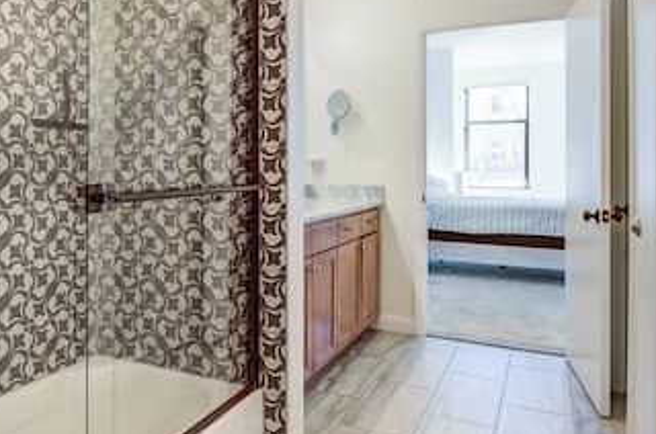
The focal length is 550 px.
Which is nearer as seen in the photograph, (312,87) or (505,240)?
(312,87)

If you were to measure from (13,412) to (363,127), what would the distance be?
276cm

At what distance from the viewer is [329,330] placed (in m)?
3.04

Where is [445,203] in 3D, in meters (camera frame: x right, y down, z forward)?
(1.12, -0.17, 5.86)

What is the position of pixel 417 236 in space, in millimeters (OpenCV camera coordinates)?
(540, 106, 3791)

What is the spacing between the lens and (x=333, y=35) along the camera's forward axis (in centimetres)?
391

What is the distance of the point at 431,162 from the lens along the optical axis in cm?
751

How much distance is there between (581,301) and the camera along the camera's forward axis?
3074 millimetres

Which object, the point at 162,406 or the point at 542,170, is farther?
the point at 542,170

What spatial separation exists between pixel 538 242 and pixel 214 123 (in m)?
4.32

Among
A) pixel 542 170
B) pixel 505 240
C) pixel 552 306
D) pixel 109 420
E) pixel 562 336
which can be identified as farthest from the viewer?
pixel 542 170

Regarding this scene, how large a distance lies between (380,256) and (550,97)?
525cm

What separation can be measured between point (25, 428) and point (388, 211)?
2583 mm

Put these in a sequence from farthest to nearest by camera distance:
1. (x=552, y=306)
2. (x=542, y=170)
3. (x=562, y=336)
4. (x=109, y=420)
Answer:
(x=542, y=170) > (x=552, y=306) > (x=562, y=336) > (x=109, y=420)

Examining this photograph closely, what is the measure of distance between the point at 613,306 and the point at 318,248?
1484mm

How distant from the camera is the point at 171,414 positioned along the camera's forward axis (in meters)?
1.72

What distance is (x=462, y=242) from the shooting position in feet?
18.9

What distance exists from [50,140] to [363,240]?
2.05 m

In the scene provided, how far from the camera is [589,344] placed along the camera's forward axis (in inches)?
116

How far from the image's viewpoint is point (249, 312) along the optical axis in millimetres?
1910

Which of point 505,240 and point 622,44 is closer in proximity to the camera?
point 622,44

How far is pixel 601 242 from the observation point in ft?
8.91

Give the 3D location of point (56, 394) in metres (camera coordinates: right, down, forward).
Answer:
(-1.04, 0.67, 2.02)
